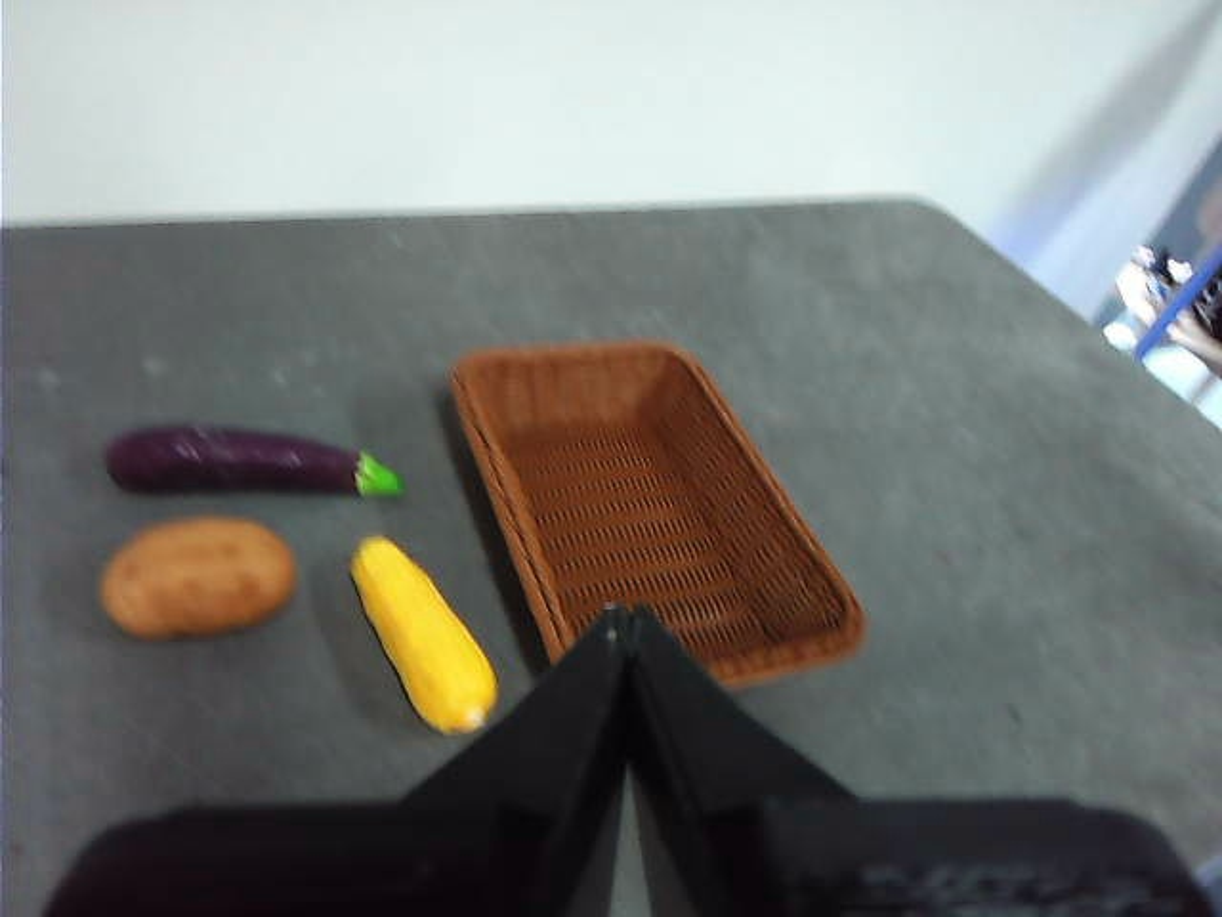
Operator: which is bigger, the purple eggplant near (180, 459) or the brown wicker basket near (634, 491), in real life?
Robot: the brown wicker basket
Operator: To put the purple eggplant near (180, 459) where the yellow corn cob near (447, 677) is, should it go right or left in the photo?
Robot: right
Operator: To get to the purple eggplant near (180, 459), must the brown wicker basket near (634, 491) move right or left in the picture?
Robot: left
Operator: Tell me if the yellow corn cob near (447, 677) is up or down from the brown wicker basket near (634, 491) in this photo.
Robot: down
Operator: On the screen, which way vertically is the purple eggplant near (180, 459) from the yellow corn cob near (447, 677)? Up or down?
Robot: up
